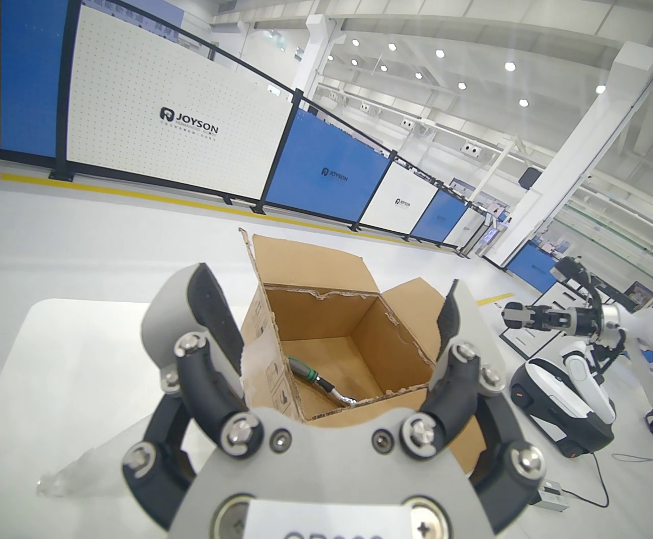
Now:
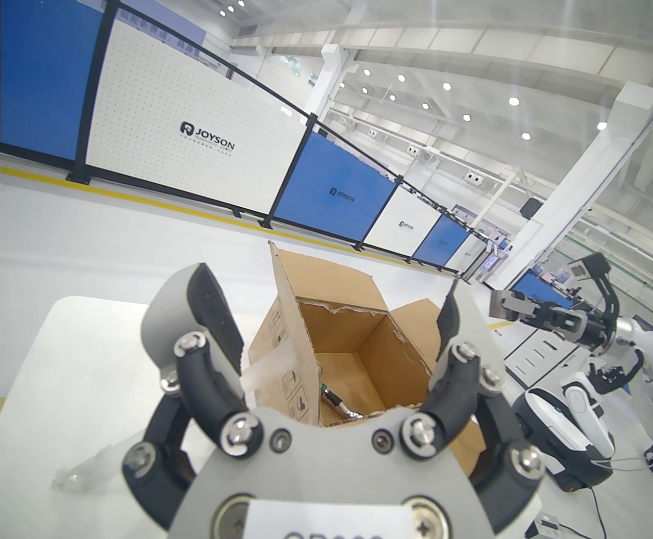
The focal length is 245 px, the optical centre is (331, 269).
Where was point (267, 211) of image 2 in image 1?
[258, 196]
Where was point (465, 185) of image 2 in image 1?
[462, 157]
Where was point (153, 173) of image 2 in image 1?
[137, 164]
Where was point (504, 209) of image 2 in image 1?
[502, 180]
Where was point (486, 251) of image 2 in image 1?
[485, 225]
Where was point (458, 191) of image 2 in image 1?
[456, 163]
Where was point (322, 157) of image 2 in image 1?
[313, 136]
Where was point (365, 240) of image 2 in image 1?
[361, 220]
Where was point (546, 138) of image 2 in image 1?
[544, 104]
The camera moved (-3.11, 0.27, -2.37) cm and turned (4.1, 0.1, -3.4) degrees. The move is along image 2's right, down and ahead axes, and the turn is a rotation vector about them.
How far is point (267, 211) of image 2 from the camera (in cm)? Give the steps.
In image 1: (258, 196)
Lens distortion: small
With the camera's turn undone = (258, 196) rotated by (-4.1, -0.1, 3.4) degrees = (263, 211)
Disparity in x = 263 − 267 = -4 px, too small to triangulate
Depth by eye ≈ 253.4 cm
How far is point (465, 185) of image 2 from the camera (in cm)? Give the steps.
In image 1: (462, 157)
Lens distortion: small
With the camera's turn undone = (462, 157) rotated by (-4.1, -0.1, 3.4) degrees = (463, 185)
Disparity in x = 463 − 465 = -2 px, too small to triangulate
Depth by eye ≈ 805.0 cm
